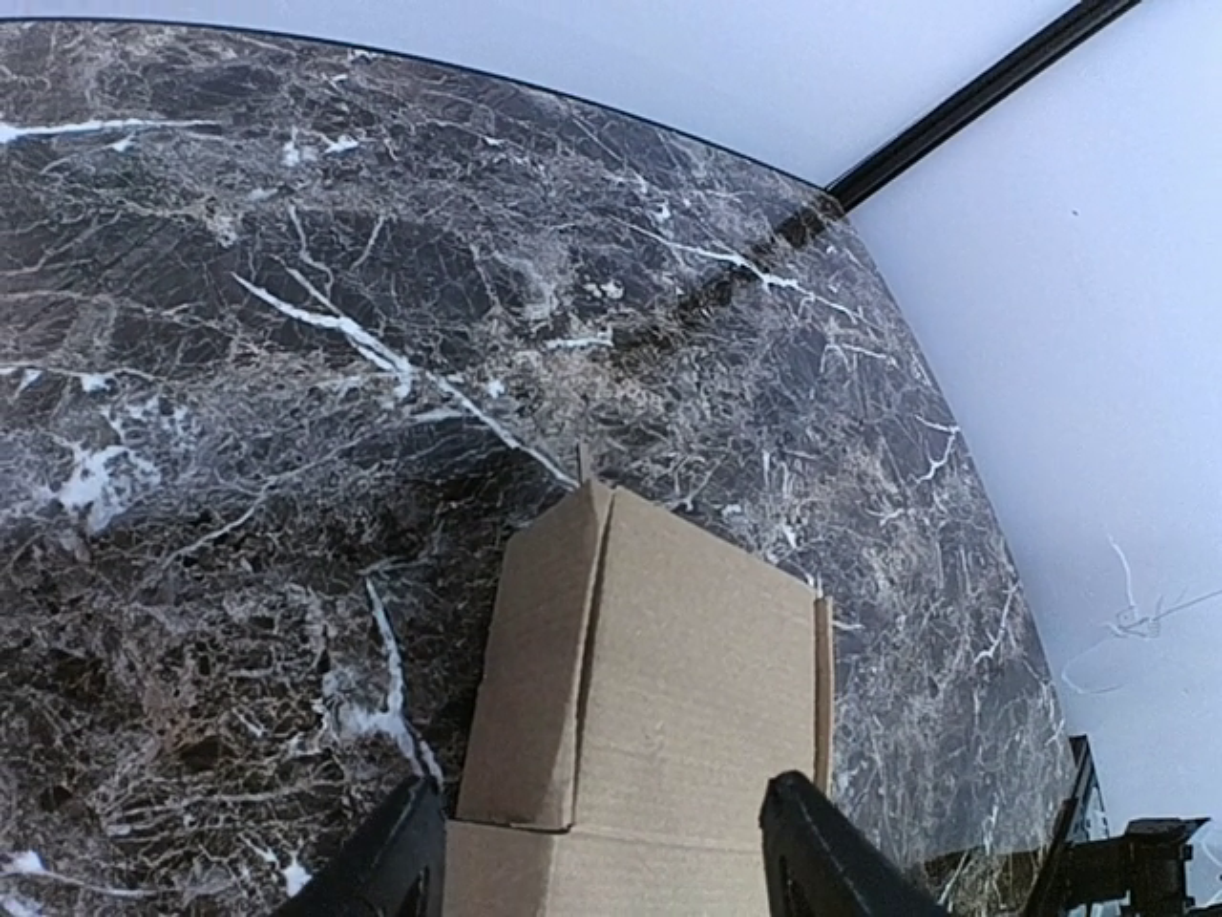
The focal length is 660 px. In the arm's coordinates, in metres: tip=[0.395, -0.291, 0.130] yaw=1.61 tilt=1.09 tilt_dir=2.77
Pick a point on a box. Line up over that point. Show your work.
Box: at (646, 692)
Where the gripper would land: (378, 801)
Error right in the picture ≈ 0.052 m
Error up in the picture ≈ 0.033 m
Picture right, in the arm's axes = (cos(yaw), sin(yaw)) = (cos(1.61), sin(1.61)) = (-0.039, 0.999)
Picture up, in the arm's axes = (-sin(yaw), cos(yaw)) = (-0.999, -0.039)
Move = error right · picture right + error up · picture up = 0.052 · (-0.039, 0.999) + 0.033 · (-0.999, -0.039) = (-0.035, 0.051) m
Target = tip + move = (0.395, -0.291) + (-0.035, 0.051) = (0.360, -0.240) m
Length of the move = √((-0.035)² + 0.051²) = 0.062 m
Lined up to begin with (within 0.02 m)? 0.062 ≥ 0.02, so no
